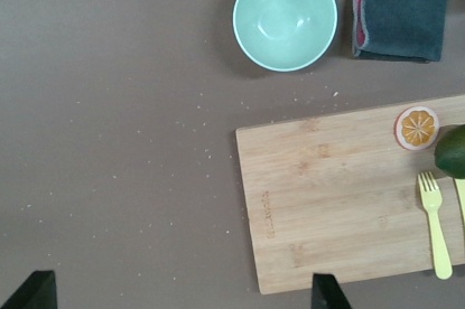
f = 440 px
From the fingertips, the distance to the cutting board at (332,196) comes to 447mm.
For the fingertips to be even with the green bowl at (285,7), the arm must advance 385mm.
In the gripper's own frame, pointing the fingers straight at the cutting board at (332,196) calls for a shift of 169mm to the right and 82mm down.
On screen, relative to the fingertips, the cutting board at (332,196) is higher.
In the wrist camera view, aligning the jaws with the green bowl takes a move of 98mm to the right and 161mm up.
